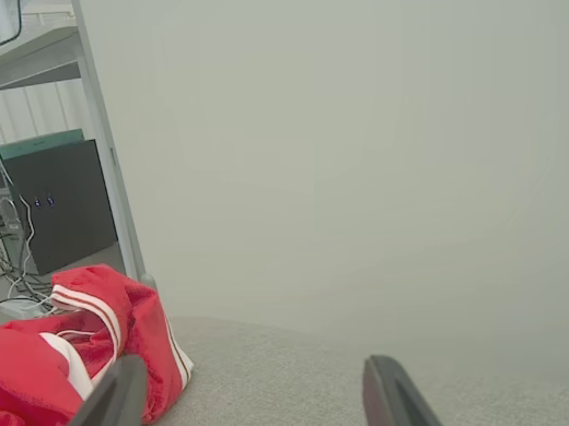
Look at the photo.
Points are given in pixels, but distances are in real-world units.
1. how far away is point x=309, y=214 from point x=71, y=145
approximately 1459 millimetres
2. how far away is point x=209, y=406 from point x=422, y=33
approximately 502 millimetres
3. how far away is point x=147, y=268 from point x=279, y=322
approximately 354 millimetres
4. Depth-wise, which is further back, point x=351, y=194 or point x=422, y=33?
point x=351, y=194
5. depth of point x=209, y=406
approximately 371 millimetres
